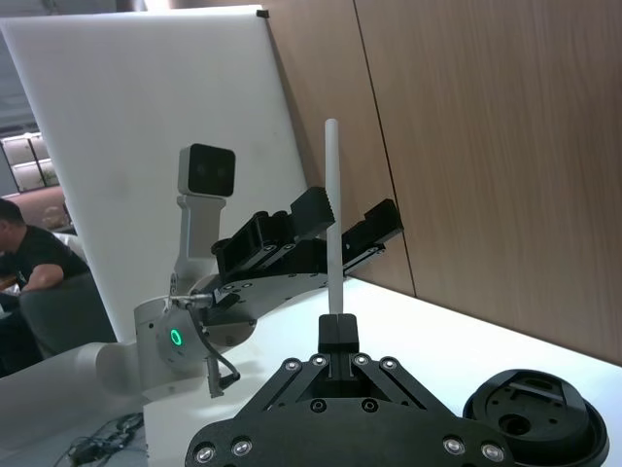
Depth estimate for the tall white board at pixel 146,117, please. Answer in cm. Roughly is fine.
80 centimetres
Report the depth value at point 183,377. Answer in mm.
329 millimetres
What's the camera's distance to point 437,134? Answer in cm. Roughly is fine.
56 centimetres
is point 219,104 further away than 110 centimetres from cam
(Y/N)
N
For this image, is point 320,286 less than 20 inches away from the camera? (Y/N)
Y
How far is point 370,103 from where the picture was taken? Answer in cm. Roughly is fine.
67 centimetres
